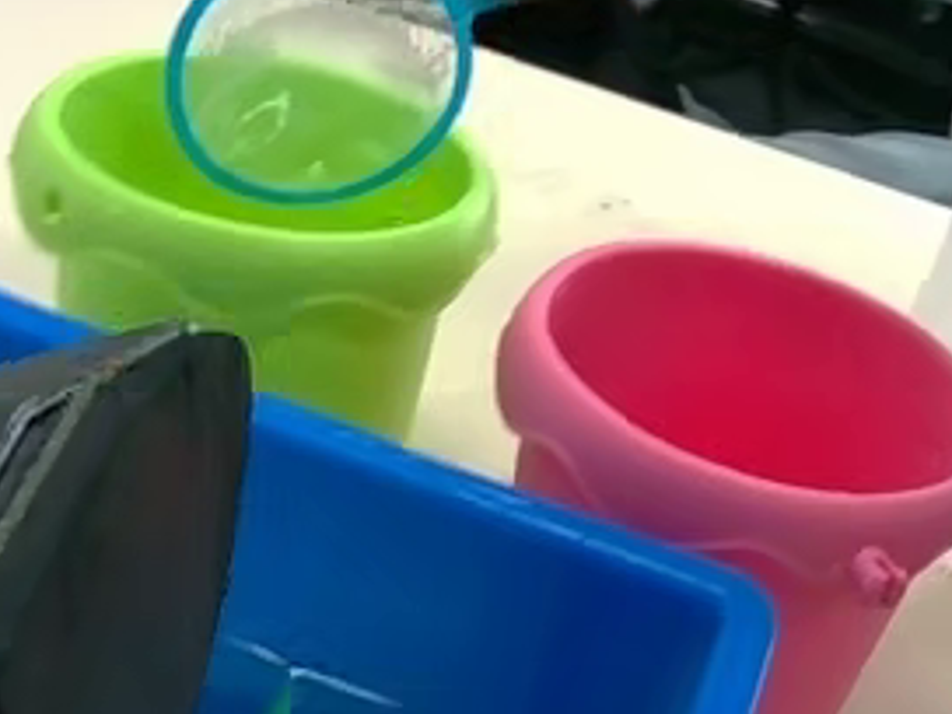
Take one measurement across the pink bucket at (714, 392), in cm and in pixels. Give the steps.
True size ≈ 10.7 cm
Edges: (599, 251), (893, 612)
Size in the image = √((893 − 599)² + (612 − 251)²) = 466 px
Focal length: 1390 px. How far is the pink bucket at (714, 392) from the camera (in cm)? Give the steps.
Distance = focal length × true size / size in the image = 1390 × 10.7 / 466 = 31.9 cm
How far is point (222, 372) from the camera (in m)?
0.094
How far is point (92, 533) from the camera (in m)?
0.070
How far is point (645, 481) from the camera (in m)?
0.268
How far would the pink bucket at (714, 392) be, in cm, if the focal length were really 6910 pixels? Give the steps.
Distance = focal length × true size / size in the image = 6910 × 10.7 / 466 = 158.7 cm
